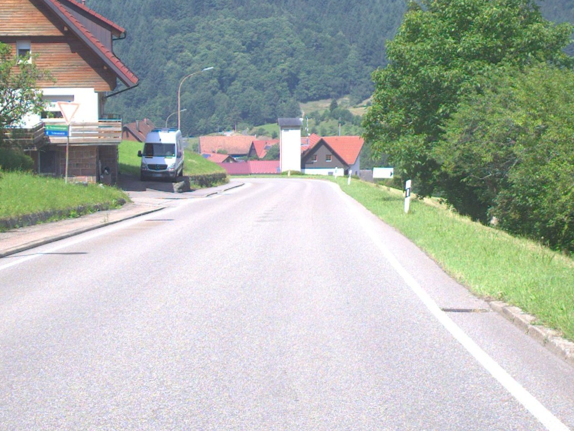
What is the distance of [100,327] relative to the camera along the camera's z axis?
15050 millimetres

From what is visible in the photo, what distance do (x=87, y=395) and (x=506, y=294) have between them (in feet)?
27.9

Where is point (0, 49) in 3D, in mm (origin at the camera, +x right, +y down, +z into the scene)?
(-11817, -6796, 65311)

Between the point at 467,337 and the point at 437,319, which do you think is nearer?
the point at 467,337

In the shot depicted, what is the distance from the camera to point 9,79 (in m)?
64.7

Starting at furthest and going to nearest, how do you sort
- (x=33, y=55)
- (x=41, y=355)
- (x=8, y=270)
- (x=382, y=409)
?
1. (x=33, y=55)
2. (x=8, y=270)
3. (x=41, y=355)
4. (x=382, y=409)

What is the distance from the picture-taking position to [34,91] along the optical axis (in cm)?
7669

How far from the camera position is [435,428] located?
9.22m

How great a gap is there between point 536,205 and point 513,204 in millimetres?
3672

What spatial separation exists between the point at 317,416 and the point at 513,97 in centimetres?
4055

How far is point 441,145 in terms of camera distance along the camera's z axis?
62525 mm

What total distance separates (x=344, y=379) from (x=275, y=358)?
4.28 feet

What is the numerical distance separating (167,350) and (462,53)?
44.4m

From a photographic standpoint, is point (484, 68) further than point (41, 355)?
Yes

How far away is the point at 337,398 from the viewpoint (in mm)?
10466

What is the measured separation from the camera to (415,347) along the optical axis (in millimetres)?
13412

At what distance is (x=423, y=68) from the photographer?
190 feet

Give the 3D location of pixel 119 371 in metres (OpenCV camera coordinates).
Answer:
(-1.24, 1.14, 11.75)

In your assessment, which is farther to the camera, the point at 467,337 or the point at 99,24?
the point at 99,24

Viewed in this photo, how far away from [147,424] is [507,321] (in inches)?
278

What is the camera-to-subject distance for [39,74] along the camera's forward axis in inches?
2649

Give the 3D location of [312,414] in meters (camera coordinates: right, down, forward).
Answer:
(0.16, 1.21, 9.75)

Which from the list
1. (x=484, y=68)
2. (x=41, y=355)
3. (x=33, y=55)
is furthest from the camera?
(x=33, y=55)
